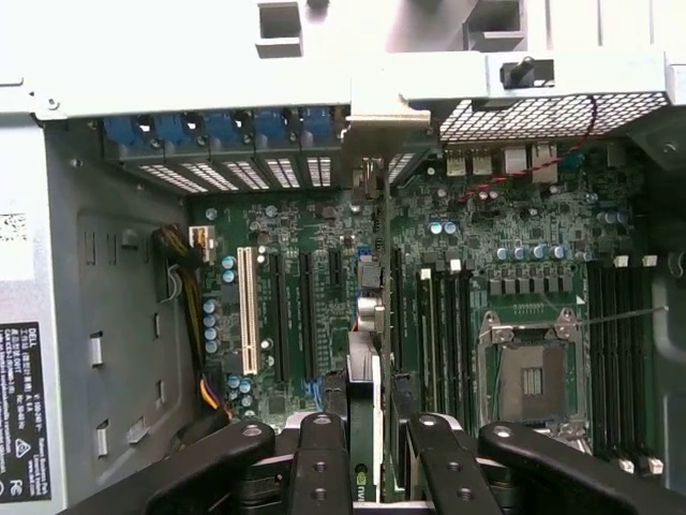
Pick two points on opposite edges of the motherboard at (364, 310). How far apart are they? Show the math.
Real size ~ 31.6 cm
Edge pixels: (205, 317), (650, 298)
Apparent size = sqrt((650 - 205)**2 + (317 - 298)**2) = 445 px
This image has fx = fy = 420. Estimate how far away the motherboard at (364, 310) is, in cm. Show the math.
Depth = focal length * real size / apparent size = 420 * 31.6 / 445 = 29.8 cm
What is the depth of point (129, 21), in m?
0.311
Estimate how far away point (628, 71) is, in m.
0.150
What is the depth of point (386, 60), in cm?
14.7
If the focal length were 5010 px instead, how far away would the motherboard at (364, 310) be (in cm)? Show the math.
Depth = focal length * real size / apparent size = 5010 * 31.6 / 445 = 355.8 cm
